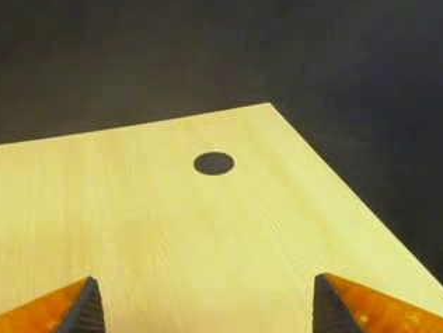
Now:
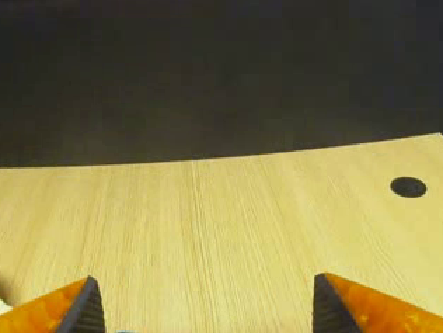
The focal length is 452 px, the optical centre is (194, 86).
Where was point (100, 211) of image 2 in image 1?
out of view
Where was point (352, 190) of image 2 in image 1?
[150, 169]
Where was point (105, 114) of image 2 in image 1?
out of view
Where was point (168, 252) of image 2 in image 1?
out of view
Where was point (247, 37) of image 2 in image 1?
[10, 15]
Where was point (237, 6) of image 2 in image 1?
out of view
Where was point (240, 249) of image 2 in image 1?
[10, 235]
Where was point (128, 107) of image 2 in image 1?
out of view
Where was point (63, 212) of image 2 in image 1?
out of view
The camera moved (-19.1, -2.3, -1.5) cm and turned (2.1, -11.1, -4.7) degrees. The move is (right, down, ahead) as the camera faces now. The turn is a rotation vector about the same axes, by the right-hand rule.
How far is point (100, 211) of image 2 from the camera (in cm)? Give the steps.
Same point in image 1: out of view, so can't triangulate
Depth ≈ 59.6 cm
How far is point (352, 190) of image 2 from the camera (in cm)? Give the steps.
Same point in image 1: (150, 169)
Lens distortion: too large to triangulate
Depth ≈ 59.7 cm
